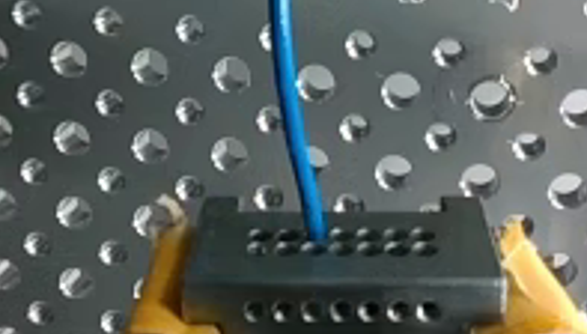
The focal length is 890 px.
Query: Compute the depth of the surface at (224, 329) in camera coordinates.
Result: Approx. 11.8cm.
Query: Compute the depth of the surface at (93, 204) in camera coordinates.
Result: Approx. 22.9cm.
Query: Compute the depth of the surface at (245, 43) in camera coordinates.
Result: Approx. 20.7cm.
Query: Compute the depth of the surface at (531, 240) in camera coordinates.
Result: Approx. 21.0cm.
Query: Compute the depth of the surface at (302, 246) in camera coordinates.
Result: Approx. 12.0cm.
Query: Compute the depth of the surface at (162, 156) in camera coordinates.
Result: Approx. 22.1cm.
